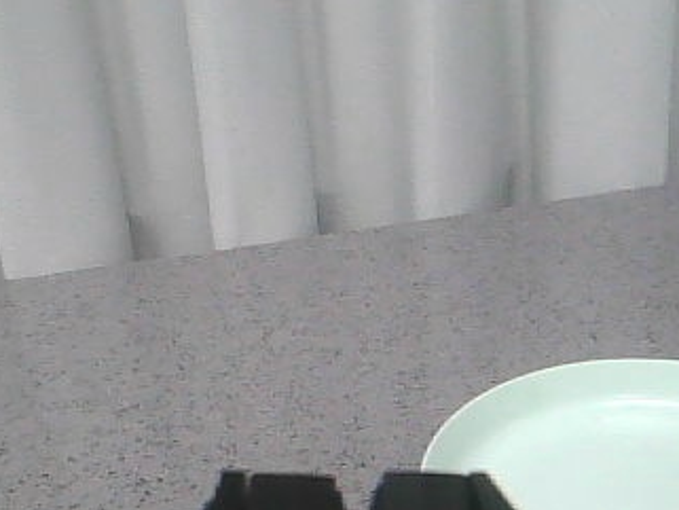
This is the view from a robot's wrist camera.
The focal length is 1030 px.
**Question:** Camera-wise, point (75, 392) or point (443, 164), which is closer?
**Answer:** point (75, 392)

**Question:** ok so point (261, 265) and point (193, 436), which one is further away from the camera in this shot
**Answer:** point (261, 265)

**Question:** What's the depth of point (606, 428) in this frame in inches?
**Answer:** 17.8 inches

**Question:** So is point (237, 1) further from the camera than 20 inches, would you say? Answer yes or no.
**Answer:** yes

**Question:** Let me know whether point (360, 87) is farther from the camera than 14 inches. Answer yes or no.
**Answer:** yes

